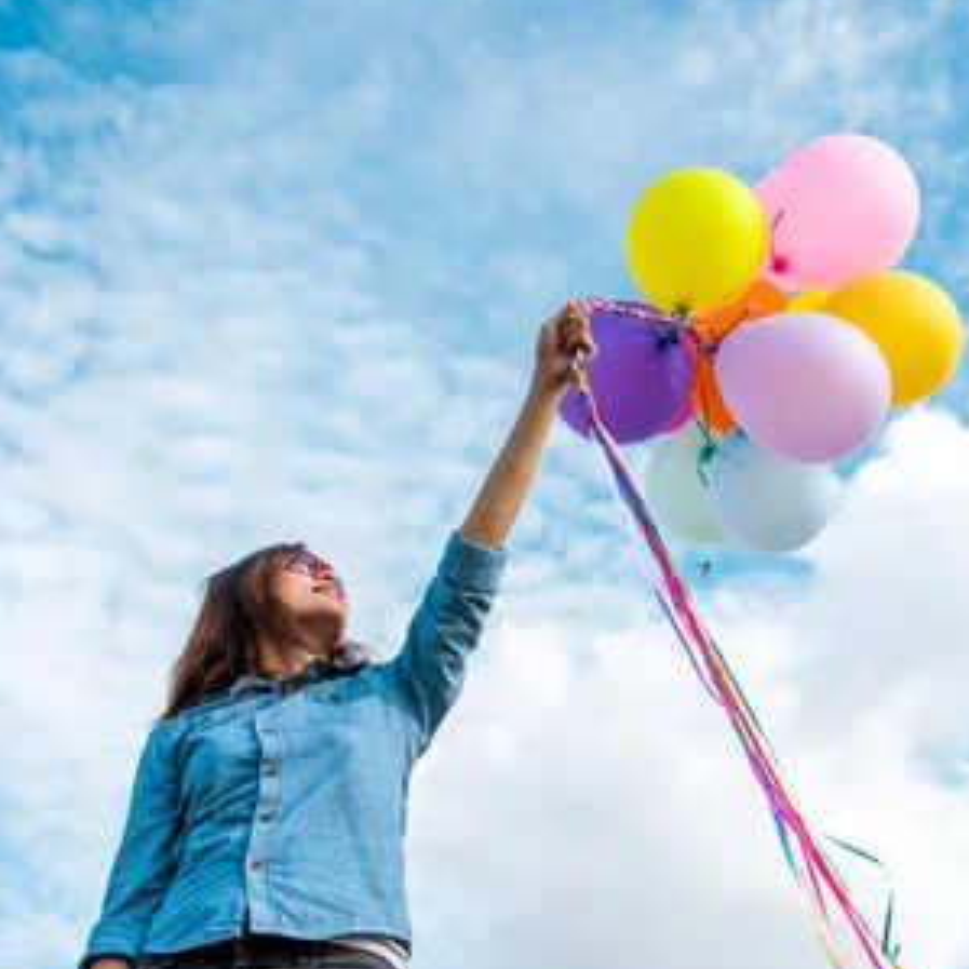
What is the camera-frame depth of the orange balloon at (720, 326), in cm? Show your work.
Edges: (765, 277), (700, 421)
Physical size parallel to the image plane ≈ 34.8 cm
Apparent size = √((765 - 700)² + (421 - 277)²) = 158 px
Focal length ≈ 1400 px
Depth = focal length × physical size / apparent size = 1400 × 34.8 / 158 = 308.4 cm
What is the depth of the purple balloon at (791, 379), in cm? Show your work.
Edges: (717, 384), (890, 384)
Physical size parallel to the image plane ≈ 33.6 cm
Apparent size = 890 - 717 = 173 px
Depth = focal length × physical size / apparent size = 1400 × 33.6 / 173 = 271.9 cm
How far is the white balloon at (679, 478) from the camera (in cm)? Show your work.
Edges: (689, 423), (720, 546)
Physical size parallel to the image plane ≈ 28.9 cm
Apparent size = √((720 - 689)² + (546 - 423)²) = 127 px
Depth = focal length × physical size / apparent size = 1400 × 28.9 / 127 = 318.6 cm
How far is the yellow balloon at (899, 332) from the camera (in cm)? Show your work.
Edges: (794, 300), (959, 359)
Physical size parallel to the image plane ≈ 37.1 cm
Apparent size = √((959 - 794)² + (359 - 300)²) = 175 px
Depth = focal length × physical size / apparent size = 1400 × 37.1 / 175 = 296.8 cm
